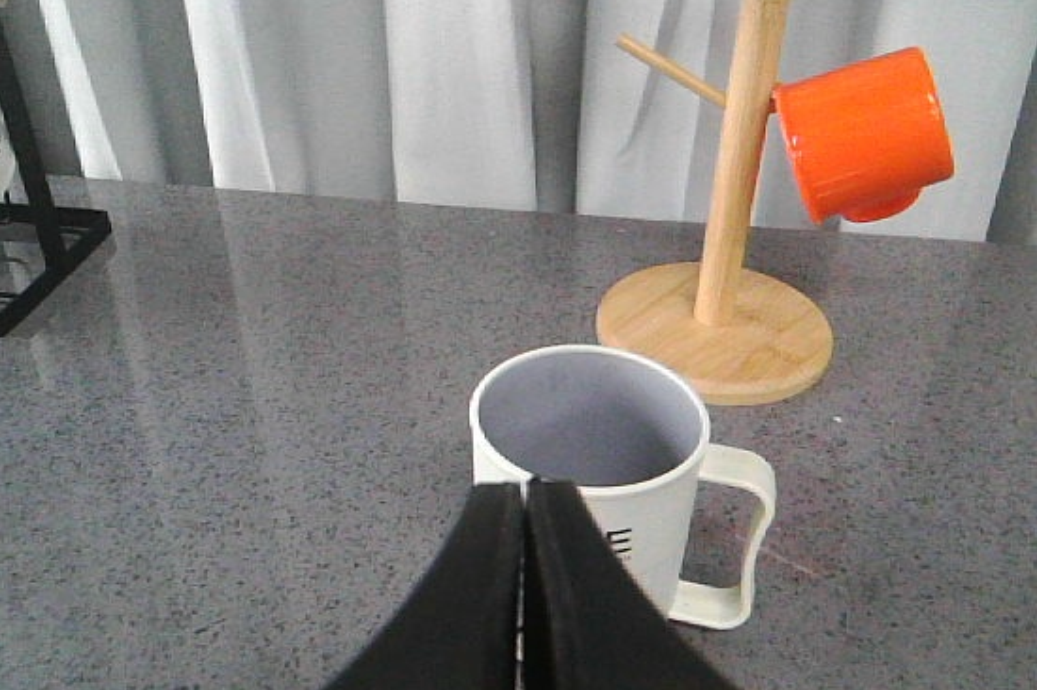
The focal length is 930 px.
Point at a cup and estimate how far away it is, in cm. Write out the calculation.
Pixel: (862, 125)
Edges: (792, 162), (943, 119)
Span in the image = sqrt((943 - 792)^2 + (162 - 119)^2) = 157 px
Real span ≈ 6.9 cm
Depth = focal length * real span / span in the image = 930 * 6.9 / 157 = 40.9 cm
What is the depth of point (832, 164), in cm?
43.3
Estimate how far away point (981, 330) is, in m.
0.55
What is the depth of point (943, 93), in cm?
58.0
